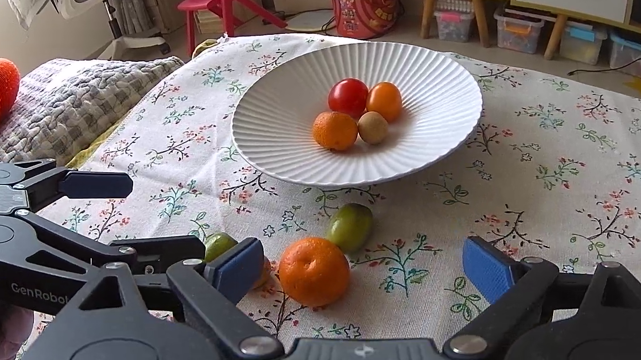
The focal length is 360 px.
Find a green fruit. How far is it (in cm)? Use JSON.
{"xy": [351, 225], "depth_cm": 21.7}
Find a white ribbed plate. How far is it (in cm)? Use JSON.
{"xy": [274, 118], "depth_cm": 30.7}
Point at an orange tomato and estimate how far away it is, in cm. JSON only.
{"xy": [385, 100], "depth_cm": 30.4}
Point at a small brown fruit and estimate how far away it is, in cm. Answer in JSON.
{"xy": [372, 126], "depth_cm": 28.5}
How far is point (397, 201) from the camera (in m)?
0.252
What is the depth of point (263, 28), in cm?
149.5
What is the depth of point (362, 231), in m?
0.218
